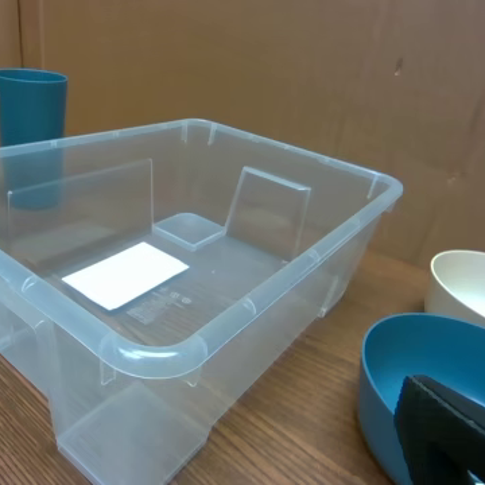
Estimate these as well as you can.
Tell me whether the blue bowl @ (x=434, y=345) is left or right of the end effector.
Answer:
right
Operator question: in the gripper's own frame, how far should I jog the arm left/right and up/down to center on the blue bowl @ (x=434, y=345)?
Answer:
right by 0.205 meters, down by 0.156 meters
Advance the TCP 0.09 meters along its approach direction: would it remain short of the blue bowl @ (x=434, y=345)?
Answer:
yep
